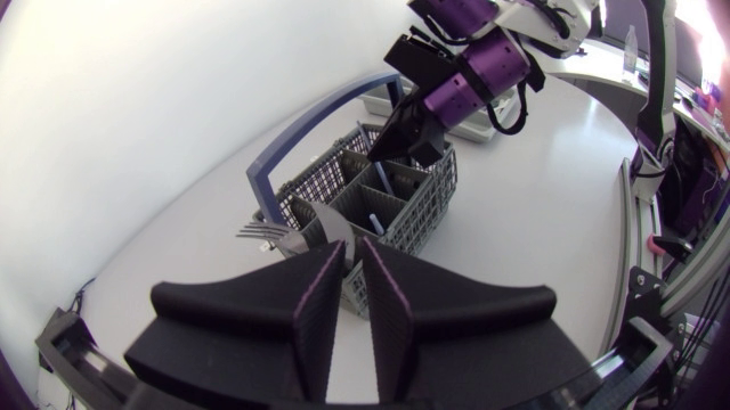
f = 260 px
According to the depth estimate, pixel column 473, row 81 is 0.195 m from the camera.
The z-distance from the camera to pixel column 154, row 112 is 0.484 m.
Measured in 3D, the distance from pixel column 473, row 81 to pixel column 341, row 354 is 0.315 m.
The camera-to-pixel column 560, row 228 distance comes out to 0.294 m.
